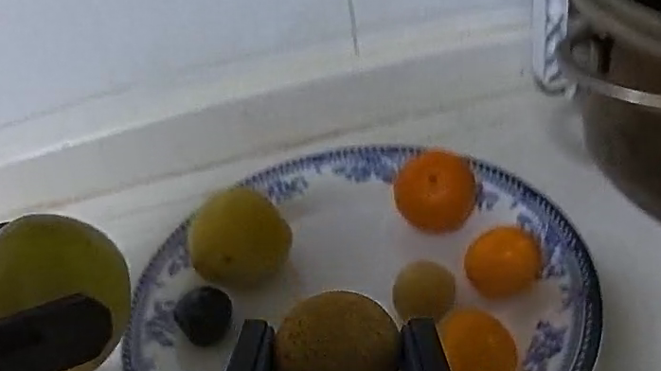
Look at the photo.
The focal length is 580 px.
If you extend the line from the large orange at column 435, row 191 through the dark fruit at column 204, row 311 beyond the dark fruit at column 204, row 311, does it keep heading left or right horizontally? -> left
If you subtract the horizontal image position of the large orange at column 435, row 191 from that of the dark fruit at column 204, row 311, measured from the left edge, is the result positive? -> no
